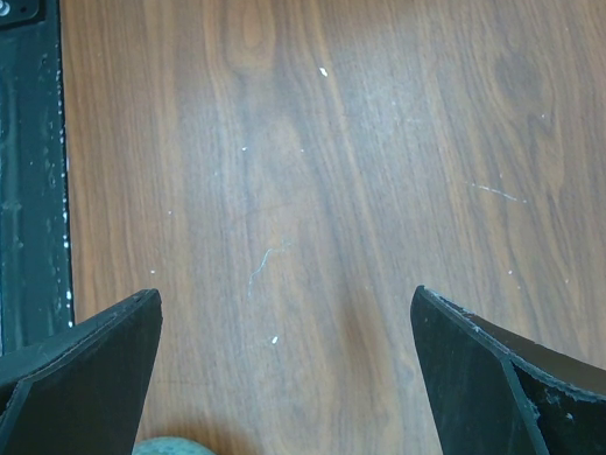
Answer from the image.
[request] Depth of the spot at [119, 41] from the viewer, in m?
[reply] 0.401 m.
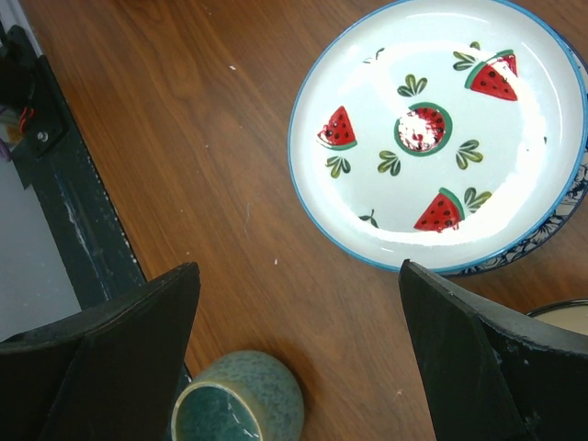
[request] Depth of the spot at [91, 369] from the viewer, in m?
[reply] 0.073 m.
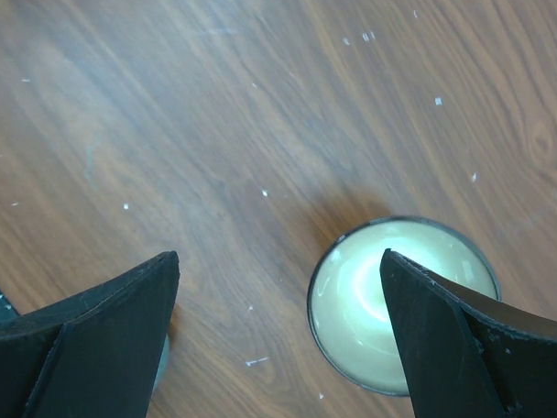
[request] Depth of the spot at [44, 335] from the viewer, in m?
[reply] 0.065 m.
